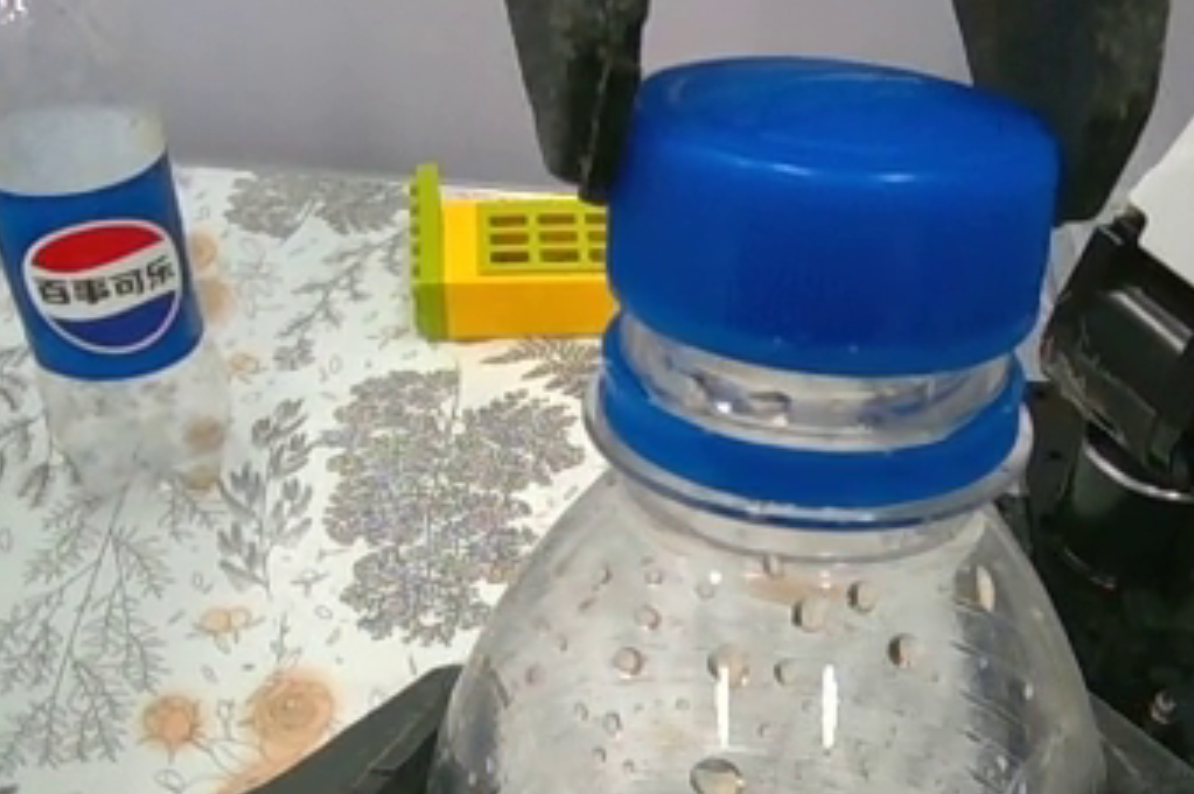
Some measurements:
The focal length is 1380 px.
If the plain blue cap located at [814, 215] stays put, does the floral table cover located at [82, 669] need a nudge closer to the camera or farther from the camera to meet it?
closer
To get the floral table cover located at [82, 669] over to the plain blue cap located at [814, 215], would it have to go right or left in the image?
right
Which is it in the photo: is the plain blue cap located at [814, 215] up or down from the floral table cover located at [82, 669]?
up
